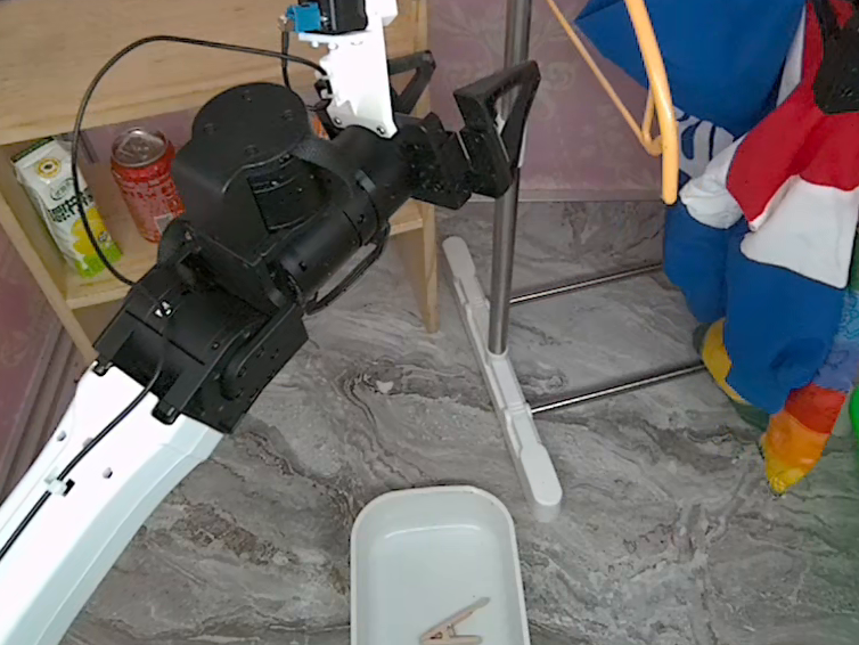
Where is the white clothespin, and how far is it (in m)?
(383, 627), 0.852 m
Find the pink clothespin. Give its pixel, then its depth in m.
(443, 635), 0.838 m
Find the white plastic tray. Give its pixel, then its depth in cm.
(442, 617), 85.2 cm
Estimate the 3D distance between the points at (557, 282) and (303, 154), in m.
0.712
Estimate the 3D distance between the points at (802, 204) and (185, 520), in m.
0.704
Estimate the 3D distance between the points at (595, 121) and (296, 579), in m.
0.695
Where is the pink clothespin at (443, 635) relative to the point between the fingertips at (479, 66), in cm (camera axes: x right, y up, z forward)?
-2.9, -49.5, 27.6
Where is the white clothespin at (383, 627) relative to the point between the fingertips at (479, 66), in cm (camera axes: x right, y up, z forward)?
-9.0, -49.3, 29.0
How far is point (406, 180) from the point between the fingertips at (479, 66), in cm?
11.2
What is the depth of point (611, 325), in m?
1.093
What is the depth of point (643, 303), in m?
1.102
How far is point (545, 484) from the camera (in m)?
0.907
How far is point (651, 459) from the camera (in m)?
0.968
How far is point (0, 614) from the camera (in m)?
0.390
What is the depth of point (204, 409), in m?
0.426
